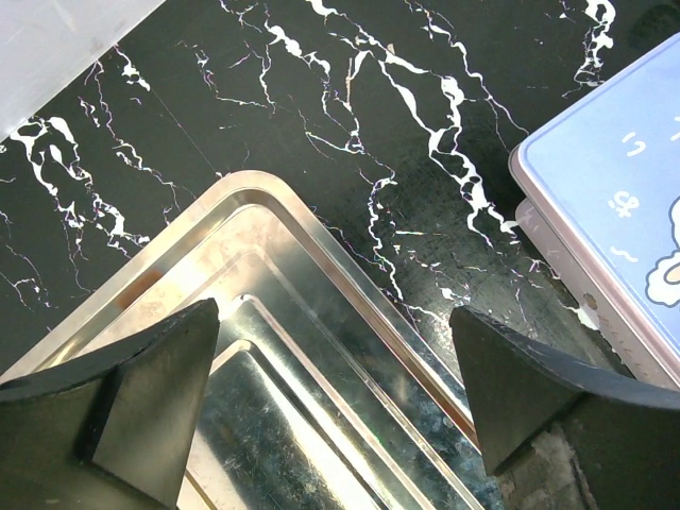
Operator: does the tin lid at (x=598, y=170) fall within 0.3 m of gripper tips
Yes or no?
Robot: Yes
Operator: Would moving the gripper 0.03 m in its pointing direction leave it still before the tray at (x=334, y=409)? Yes or no?
Robot: No
